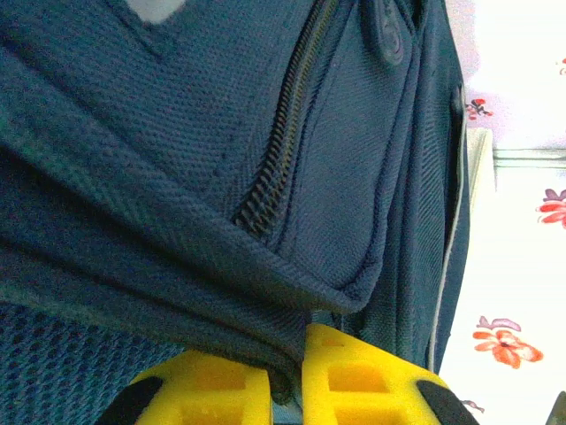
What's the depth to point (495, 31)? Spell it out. Forty-two centimetres.
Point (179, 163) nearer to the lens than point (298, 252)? Yes.
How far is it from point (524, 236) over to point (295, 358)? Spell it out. Seventy-six centimetres.
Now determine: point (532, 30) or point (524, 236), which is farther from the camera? Point (524, 236).
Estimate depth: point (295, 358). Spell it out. Seven centimetres.
